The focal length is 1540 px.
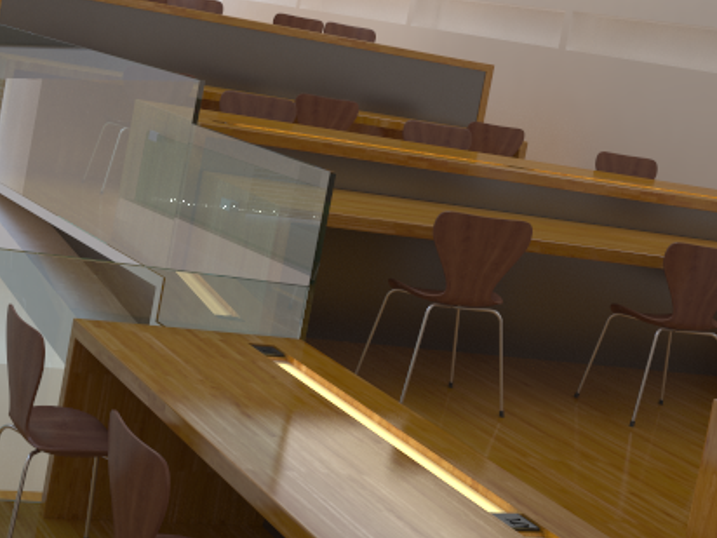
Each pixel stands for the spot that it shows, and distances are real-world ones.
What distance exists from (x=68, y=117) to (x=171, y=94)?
1.08 metres

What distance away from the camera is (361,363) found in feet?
18.4

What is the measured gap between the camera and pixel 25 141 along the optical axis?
738 centimetres

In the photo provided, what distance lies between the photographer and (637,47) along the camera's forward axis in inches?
392

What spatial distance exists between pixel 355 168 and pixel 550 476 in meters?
1.80

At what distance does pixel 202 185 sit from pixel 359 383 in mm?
1470

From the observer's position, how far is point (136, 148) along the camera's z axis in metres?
6.24

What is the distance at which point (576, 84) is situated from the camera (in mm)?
10125

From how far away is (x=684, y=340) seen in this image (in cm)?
703

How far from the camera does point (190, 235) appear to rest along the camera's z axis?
18.8 feet

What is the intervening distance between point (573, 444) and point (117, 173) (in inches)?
89.1

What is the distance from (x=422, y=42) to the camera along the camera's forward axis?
12008mm

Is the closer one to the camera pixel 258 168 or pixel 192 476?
pixel 192 476

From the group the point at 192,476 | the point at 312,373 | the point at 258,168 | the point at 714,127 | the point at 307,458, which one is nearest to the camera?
the point at 307,458

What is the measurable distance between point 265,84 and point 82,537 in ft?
15.7

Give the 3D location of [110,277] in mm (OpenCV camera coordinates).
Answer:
(-759, 26, 4712)

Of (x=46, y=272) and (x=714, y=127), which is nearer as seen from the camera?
(x=46, y=272)

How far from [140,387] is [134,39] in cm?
485

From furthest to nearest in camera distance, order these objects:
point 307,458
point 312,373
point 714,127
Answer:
point 714,127
point 312,373
point 307,458

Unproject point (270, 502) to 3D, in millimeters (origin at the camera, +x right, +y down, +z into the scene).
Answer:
(-185, 485, 3279)

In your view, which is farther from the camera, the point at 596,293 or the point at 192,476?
the point at 596,293

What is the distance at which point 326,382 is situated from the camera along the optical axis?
14.6 ft

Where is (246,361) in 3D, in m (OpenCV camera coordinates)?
(-0.33, 0.27, 4.50)
